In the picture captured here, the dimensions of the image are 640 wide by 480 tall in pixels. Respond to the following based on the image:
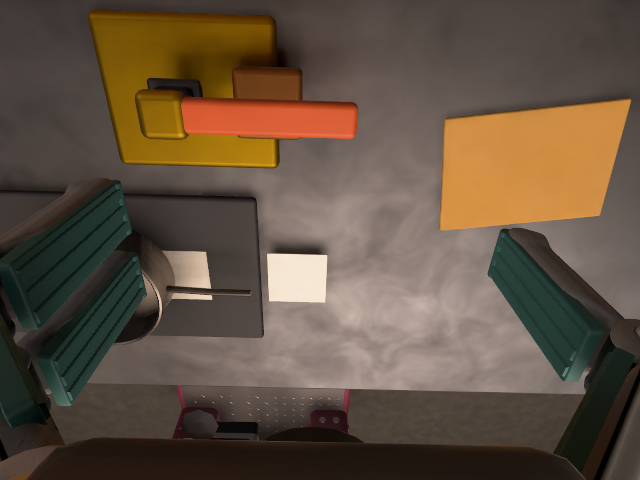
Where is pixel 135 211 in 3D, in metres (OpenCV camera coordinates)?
(-0.158, -0.024, 0.337)

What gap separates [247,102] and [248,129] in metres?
0.016

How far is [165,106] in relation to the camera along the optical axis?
23.4 cm

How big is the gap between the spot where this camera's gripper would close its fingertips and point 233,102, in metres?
0.142

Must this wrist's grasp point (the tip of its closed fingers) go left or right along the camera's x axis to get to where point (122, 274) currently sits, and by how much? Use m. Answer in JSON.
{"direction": "left", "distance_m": 0.061}

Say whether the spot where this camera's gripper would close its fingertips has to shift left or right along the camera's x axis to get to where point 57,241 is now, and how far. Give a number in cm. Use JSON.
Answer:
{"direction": "left", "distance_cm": 6.0}

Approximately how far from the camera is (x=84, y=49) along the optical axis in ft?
0.930

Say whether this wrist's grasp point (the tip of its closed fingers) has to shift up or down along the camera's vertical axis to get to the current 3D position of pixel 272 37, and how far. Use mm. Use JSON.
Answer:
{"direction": "up", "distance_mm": 143}

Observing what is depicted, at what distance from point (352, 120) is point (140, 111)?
128mm

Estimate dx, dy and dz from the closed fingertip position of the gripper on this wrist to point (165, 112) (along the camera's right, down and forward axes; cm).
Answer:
(-9.1, -7.8, 10.3)

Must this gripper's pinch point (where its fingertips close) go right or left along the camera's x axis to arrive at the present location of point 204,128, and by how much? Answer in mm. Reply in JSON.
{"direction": "left", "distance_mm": 70}

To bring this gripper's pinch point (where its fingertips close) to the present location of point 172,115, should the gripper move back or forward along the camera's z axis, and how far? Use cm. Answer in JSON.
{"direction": "forward", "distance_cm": 10.3}

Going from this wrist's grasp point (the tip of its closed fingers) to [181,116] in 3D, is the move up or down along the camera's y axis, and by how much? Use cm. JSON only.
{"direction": "up", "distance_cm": 7.7}

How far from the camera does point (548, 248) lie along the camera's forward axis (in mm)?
118

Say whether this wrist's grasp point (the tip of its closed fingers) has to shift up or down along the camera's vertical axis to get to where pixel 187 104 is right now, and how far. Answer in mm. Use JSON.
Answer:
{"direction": "up", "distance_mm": 83}

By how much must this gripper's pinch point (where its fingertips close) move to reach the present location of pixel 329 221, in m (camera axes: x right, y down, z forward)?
(0.010, -0.019, 0.220)

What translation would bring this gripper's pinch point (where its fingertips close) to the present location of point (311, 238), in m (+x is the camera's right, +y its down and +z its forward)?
(-0.006, -0.003, 0.229)

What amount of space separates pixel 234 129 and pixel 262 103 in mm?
24

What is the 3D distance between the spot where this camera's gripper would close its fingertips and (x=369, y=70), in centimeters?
20.6

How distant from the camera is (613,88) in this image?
0.971 feet
